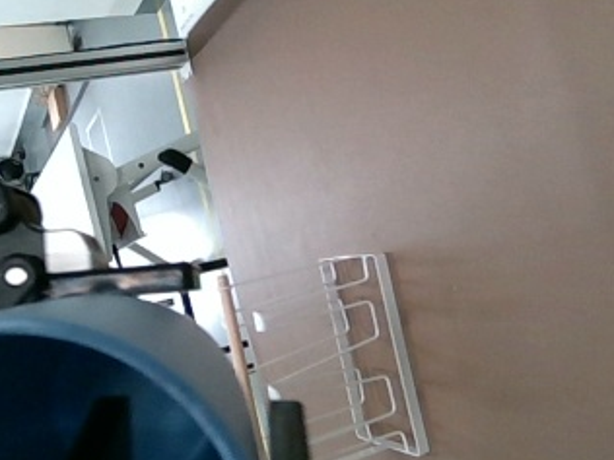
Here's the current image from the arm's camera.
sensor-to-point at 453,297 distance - 30 in
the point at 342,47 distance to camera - 33 in
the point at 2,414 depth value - 7 in
